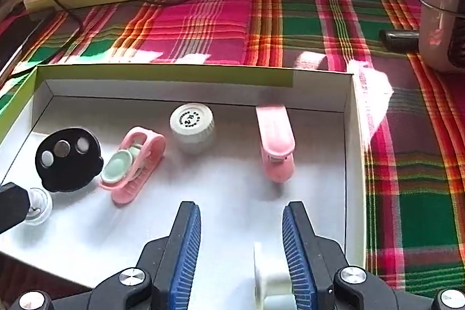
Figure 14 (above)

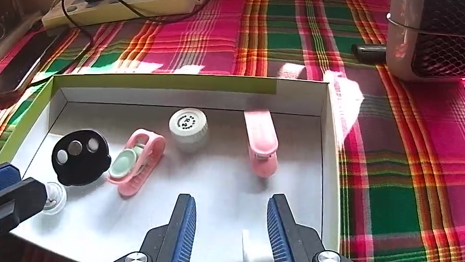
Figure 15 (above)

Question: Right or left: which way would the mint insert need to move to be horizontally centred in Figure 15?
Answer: right

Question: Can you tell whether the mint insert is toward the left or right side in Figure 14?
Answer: left

